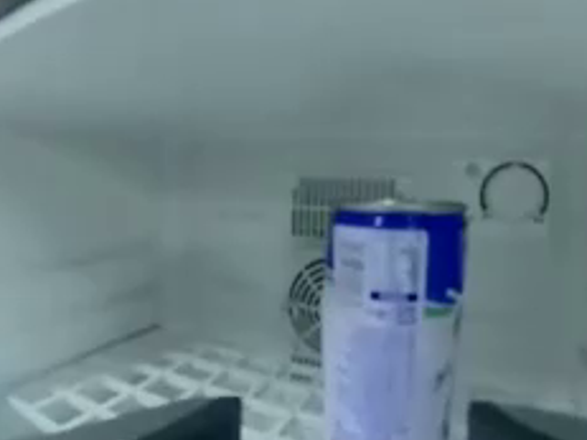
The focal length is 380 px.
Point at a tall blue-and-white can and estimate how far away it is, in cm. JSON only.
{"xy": [392, 362], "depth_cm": 12.1}
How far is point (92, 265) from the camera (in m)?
0.262
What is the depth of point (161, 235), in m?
0.326
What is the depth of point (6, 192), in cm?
19.6
